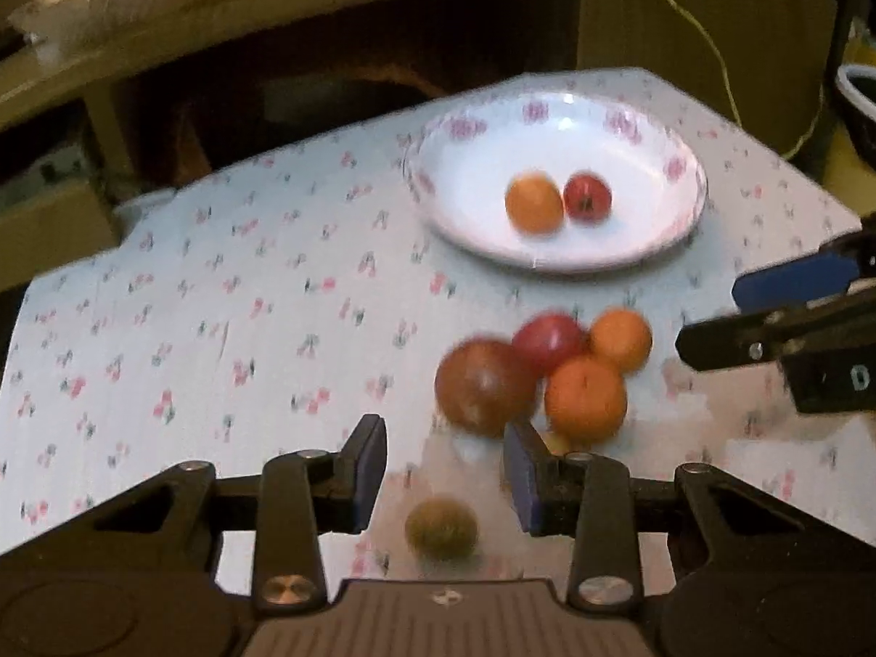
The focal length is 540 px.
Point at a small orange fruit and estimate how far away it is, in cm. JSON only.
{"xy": [620, 335], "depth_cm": 23.6}
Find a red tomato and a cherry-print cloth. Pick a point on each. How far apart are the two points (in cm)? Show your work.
Red tomato: at (588, 197), depth ≈ 29.5 cm
Cherry-print cloth: at (281, 302), depth ≈ 29.2 cm
Difference in the image plane ≈ 18.2 cm
Depth difference = 29.5 − 29.2 = 0.3 cm
Straight-line distance = √(difference in the image plane² + depth difference²) = √(18.2² + 0.3²) = 18.2 cm
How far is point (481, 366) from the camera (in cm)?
21.3
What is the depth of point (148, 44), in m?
0.286
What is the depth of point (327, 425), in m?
0.238
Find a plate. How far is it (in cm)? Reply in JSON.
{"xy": [467, 154], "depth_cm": 35.6}
